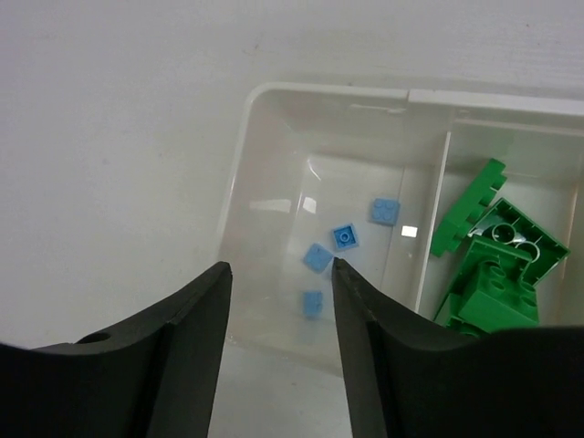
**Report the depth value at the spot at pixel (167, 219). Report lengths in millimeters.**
About 313 millimeters

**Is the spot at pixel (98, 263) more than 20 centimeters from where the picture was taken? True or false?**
True

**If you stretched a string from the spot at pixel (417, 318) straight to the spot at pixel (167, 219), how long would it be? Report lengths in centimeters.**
About 26.8 centimeters

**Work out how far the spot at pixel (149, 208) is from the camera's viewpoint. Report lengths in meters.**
About 0.320 meters

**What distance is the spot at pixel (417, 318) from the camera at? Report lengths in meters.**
About 0.086 meters

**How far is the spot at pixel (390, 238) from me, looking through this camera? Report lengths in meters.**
About 0.257 meters

